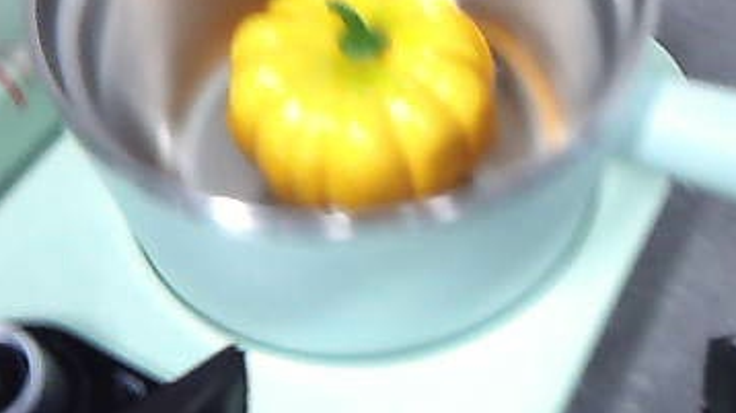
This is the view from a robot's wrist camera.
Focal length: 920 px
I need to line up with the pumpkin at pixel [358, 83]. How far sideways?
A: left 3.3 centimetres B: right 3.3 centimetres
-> A
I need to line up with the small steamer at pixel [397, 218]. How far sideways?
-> Left 1.7 centimetres.
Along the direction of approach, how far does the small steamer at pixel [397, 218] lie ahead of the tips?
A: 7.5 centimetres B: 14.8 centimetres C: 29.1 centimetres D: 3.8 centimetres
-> A
